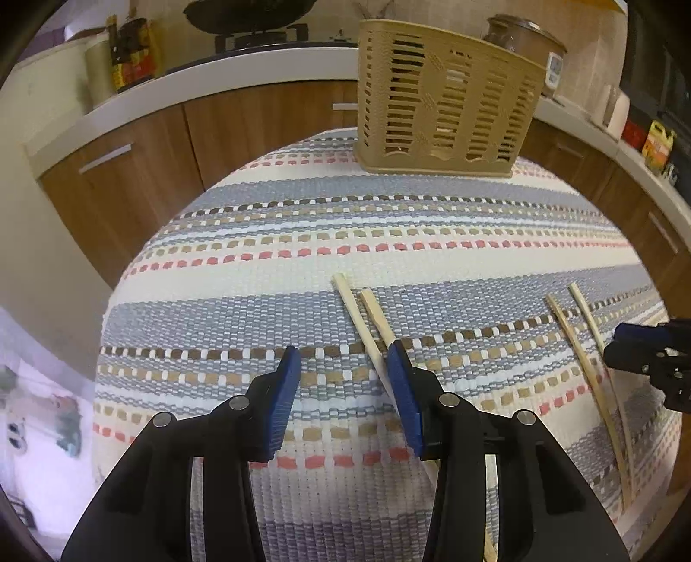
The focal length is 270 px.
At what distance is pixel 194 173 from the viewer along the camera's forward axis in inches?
14.62

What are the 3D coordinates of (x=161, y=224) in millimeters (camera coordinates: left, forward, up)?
(367, 429, 124)

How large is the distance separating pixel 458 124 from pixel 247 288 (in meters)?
0.225

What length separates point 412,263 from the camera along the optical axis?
0.560 feet

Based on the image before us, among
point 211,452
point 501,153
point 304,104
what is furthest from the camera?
point 304,104

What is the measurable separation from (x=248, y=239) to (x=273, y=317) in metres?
0.069

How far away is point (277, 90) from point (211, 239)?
0.268 meters

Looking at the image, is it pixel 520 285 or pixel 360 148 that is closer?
pixel 520 285

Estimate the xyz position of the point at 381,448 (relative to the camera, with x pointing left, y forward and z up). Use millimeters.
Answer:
(-17, 106, -75)

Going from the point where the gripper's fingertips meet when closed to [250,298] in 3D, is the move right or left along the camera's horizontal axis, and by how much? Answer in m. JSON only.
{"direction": "left", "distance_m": 0.057}

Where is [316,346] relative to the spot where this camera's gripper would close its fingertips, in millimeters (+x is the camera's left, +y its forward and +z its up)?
(15, 6, 3)

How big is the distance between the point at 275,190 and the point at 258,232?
0.053 meters

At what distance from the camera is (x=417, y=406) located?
7.3cm

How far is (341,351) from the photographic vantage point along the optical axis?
0.442 feet

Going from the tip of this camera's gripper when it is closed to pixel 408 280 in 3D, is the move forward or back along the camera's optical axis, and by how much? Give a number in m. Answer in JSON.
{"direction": "forward", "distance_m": 0.032}

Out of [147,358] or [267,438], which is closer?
[267,438]

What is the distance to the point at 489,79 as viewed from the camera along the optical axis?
6.00 inches

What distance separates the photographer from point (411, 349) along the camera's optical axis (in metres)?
0.135

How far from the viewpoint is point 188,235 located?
7.25 inches

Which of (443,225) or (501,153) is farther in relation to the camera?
(501,153)

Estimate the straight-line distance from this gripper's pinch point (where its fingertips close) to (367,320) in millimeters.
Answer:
25

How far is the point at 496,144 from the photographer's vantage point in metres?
0.212

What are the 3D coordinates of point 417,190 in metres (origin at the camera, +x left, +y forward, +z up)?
(-0.065, 0.220, 0.085)

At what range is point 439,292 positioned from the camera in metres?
0.158

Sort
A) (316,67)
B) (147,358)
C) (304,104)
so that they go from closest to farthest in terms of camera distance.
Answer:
(147,358), (316,67), (304,104)

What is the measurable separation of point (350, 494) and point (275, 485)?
34mm

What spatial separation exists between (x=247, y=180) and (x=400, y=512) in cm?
27.4
